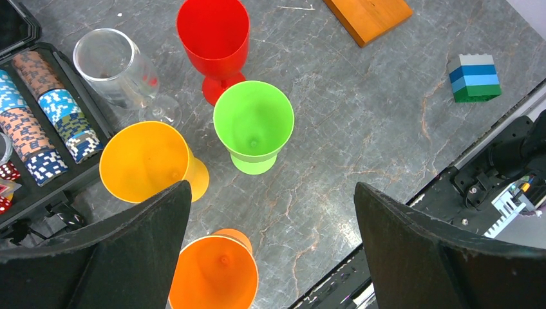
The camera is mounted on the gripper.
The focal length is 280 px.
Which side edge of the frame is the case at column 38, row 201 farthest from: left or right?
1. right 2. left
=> 1
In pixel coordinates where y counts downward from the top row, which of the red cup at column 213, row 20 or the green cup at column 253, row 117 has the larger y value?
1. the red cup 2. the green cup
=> 2
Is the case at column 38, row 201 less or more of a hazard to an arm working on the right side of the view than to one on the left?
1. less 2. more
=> 1
